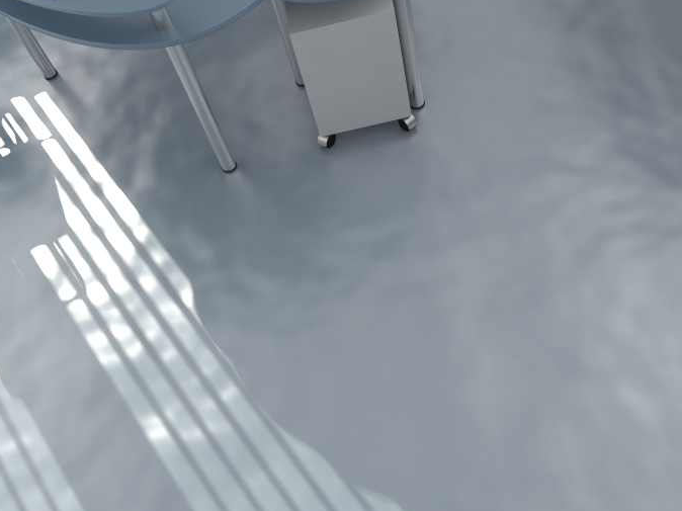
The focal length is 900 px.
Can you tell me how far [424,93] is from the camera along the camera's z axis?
3501 millimetres

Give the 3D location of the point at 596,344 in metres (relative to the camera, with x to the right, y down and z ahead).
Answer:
(0.80, 0.28, 2.85)

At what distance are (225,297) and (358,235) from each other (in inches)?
20.7

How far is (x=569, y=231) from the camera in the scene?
3.08m

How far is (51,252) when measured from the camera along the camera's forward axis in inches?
134

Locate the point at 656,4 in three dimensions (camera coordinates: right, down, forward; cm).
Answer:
(122, -97, 353)

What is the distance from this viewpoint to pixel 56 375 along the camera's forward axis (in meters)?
3.13

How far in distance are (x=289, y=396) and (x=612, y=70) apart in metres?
1.72

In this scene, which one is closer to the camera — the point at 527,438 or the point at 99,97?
the point at 527,438

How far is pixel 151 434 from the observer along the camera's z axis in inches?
116

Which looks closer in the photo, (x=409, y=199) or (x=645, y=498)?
(x=645, y=498)

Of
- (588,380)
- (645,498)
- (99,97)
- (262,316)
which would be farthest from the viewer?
(99,97)

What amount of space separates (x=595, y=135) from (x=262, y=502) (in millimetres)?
1739

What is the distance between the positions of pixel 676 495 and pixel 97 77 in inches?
110

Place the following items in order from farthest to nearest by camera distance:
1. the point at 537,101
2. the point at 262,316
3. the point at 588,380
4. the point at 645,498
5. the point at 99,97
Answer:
the point at 99,97 > the point at 537,101 > the point at 262,316 > the point at 588,380 > the point at 645,498

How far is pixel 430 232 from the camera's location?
10.4 feet

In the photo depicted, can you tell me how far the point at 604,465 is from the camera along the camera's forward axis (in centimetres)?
265

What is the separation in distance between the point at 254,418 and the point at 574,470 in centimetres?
101

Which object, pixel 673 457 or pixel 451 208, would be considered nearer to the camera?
pixel 673 457

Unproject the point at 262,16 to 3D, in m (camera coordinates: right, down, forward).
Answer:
(-0.34, -1.03, 3.88)

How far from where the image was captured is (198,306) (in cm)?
318

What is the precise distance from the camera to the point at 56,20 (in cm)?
294

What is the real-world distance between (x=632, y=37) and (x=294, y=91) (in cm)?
132
